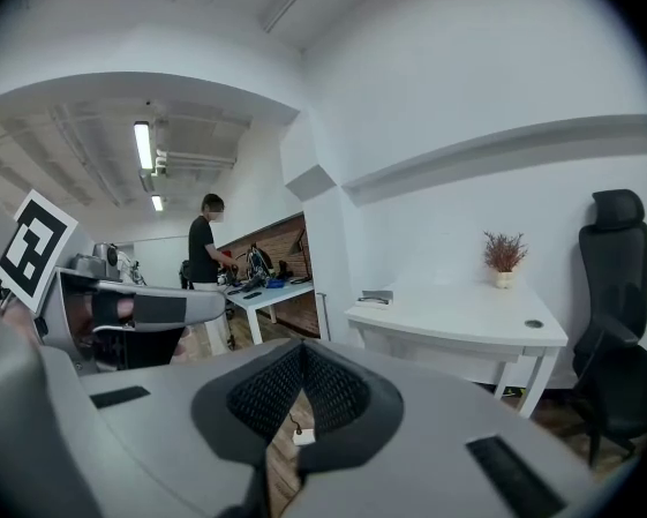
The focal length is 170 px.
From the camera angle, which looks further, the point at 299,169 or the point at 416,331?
the point at 299,169

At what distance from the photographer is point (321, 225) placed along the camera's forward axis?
1349 millimetres

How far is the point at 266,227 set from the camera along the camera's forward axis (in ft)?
7.124

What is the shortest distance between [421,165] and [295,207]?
112.3 cm

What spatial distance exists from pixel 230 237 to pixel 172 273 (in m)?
2.981

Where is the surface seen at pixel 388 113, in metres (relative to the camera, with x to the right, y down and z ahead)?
(0.412, -0.872, 0.842)

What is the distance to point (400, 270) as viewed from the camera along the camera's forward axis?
1149mm

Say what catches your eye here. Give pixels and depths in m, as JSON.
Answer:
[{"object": "case", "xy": [375, 298], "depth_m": 0.816}]

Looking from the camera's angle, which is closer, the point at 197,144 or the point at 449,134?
the point at 449,134

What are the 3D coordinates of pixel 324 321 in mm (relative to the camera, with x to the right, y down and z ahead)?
(15, 536, 1455)

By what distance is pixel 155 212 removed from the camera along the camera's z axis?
145.35 inches

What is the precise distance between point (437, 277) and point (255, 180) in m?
2.299

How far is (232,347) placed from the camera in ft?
5.844

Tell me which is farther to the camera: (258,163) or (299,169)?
(258,163)

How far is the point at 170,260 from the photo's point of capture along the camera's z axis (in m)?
4.053

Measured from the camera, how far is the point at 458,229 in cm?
86.3

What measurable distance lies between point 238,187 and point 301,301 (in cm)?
212.4

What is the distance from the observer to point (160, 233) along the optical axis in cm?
384.7
